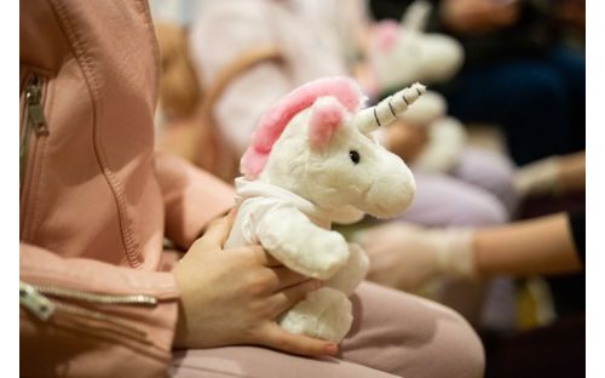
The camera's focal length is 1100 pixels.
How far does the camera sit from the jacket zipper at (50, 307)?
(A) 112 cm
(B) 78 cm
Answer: (B)
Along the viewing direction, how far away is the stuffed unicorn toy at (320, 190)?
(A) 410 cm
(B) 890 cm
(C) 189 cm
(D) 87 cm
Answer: (D)
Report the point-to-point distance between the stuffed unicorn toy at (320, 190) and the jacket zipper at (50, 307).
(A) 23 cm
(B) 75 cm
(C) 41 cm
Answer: (A)
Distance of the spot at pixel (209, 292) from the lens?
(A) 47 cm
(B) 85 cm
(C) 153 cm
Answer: (B)
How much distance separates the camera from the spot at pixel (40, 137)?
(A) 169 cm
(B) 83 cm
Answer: (B)
